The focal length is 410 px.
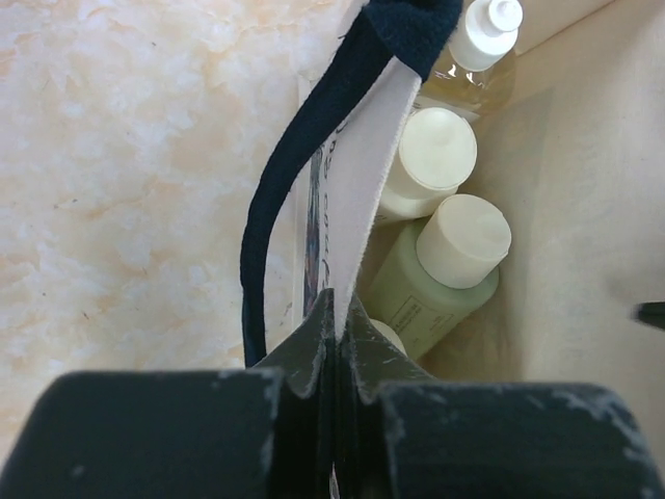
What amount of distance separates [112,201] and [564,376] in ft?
1.11

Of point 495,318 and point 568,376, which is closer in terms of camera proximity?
point 568,376

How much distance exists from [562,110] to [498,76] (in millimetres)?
41

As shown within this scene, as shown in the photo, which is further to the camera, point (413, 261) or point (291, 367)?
point (413, 261)

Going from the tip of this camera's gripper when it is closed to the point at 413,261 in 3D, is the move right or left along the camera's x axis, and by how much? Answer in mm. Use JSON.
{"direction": "right", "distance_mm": 43}

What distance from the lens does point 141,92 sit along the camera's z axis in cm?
33.0

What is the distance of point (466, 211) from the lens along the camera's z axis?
0.744ft

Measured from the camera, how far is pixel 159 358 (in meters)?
0.33

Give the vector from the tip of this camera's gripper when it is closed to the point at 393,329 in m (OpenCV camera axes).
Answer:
(0.037, 0.035, 0.130)

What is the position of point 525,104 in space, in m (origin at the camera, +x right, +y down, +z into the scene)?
(0.114, -0.089, 0.246)

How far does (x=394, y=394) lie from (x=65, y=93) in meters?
0.39

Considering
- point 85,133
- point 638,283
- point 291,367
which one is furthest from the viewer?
point 85,133

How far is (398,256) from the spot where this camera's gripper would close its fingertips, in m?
0.10

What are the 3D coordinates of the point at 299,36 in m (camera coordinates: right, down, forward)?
(-0.034, -0.190, 0.360)

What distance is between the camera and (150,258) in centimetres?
32.9

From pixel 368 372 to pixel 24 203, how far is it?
13.57 inches

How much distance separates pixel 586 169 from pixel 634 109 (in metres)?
0.03

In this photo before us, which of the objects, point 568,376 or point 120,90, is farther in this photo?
point 120,90

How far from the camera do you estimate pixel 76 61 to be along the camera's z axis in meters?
0.32

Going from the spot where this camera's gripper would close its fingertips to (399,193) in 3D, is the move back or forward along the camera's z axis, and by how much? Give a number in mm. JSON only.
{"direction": "forward", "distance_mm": 86}

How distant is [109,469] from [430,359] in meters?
0.32

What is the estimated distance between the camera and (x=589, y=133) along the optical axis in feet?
0.68

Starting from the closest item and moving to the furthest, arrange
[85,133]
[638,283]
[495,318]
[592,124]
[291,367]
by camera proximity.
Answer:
1. [291,367]
2. [638,283]
3. [592,124]
4. [495,318]
5. [85,133]

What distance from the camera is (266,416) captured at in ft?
0.11

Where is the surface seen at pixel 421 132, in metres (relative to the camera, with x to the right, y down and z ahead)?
(0.044, -0.063, 0.215)

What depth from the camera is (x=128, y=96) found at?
1.075 ft

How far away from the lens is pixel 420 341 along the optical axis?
27.9 cm
